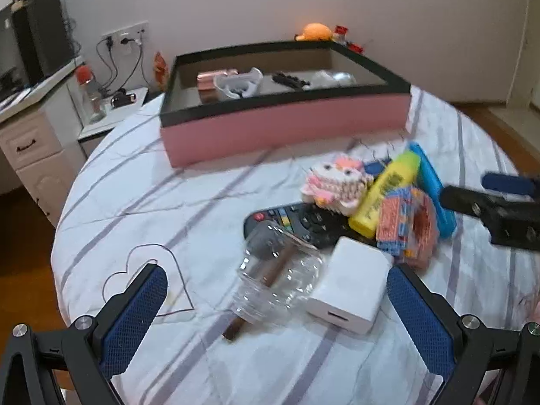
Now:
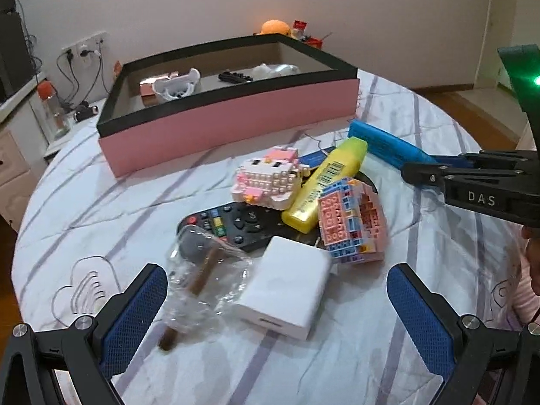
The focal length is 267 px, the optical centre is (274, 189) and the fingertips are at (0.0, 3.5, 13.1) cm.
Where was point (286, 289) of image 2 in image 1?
[352, 287]
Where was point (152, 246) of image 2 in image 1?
[215, 239]
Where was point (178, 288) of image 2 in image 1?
[250, 279]
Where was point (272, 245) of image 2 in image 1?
[340, 245]
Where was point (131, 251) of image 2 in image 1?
[192, 243]
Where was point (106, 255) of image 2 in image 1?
[166, 244]
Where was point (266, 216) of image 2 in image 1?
[331, 219]
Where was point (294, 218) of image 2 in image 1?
[359, 223]
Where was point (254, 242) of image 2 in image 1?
[318, 242]
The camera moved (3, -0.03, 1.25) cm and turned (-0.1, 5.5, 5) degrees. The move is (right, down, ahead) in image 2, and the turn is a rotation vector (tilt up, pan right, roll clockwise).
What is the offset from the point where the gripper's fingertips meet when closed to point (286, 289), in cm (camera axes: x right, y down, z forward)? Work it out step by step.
Same point in image 1: (352, 287)
Lens distortion: too large to triangulate
Depth by eye: about 12.7 cm
Right of the camera: about 0.6 cm
Down from the camera: about 5.0 cm
Offset = (right, down, depth) - fingertips = (0.6, 5.0, 12.7) - (0.0, 3.5, 13.1) = (0.6, 1.5, -0.4) cm
Is that point where the fingertips would close? maybe
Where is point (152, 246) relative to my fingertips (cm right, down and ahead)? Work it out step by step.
Same point in image 1: (215, 239)
Lens distortion: too large to triangulate
Depth by eye: about 17.3 cm
Right of the camera: about -8.7 cm
Down from the camera: about 4.1 cm
Offset = (right, down, depth) - fingertips = (-8.7, 4.1, 17.3) - (0.0, 3.5, 13.1) = (-8.7, 0.6, 4.2) cm
Is that point where the fingertips would close? no
